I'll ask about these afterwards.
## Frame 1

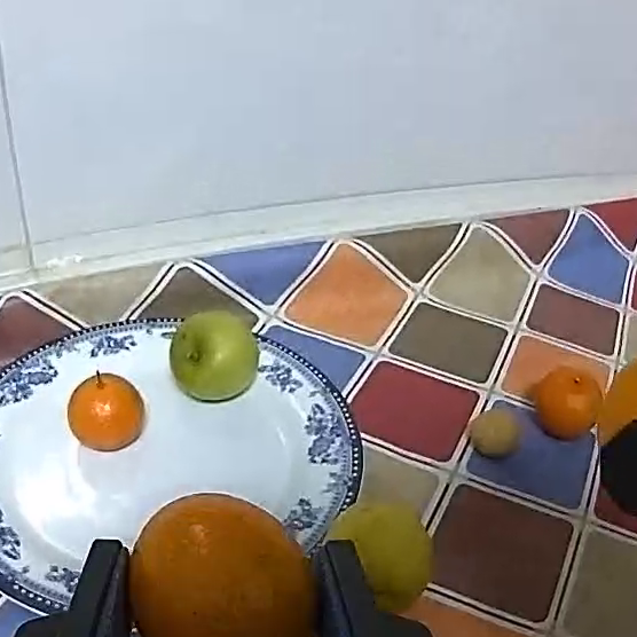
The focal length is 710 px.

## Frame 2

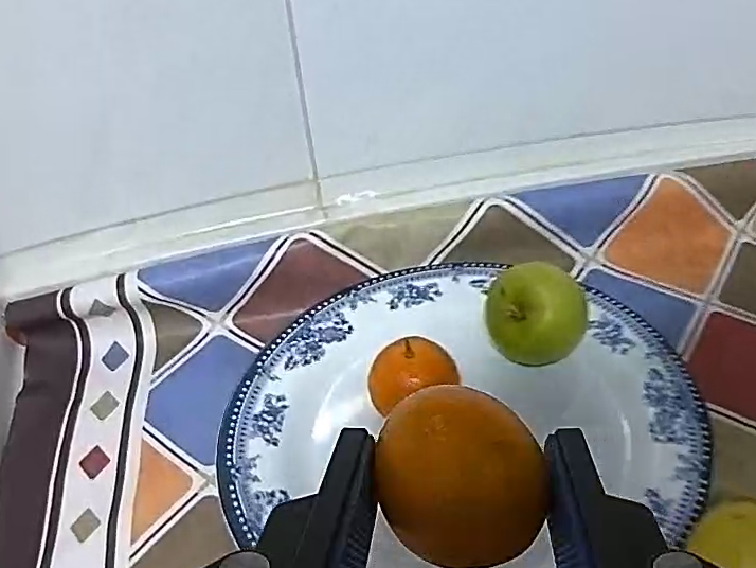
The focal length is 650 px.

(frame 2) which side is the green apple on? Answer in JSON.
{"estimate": "right"}

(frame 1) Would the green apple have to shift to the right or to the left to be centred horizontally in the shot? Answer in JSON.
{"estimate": "right"}

